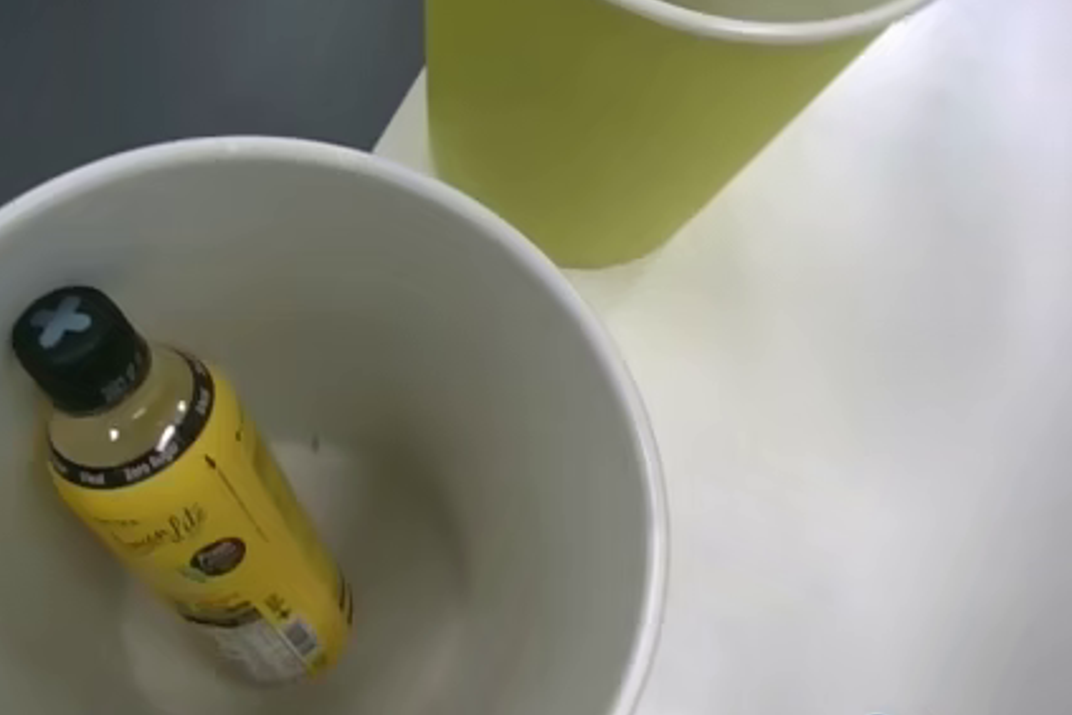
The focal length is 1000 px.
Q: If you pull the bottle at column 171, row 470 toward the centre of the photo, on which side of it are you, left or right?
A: Right
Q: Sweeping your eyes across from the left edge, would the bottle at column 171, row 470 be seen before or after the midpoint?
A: Before
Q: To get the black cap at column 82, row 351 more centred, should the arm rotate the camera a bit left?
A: Yes
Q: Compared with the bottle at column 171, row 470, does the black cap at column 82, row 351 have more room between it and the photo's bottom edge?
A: Yes
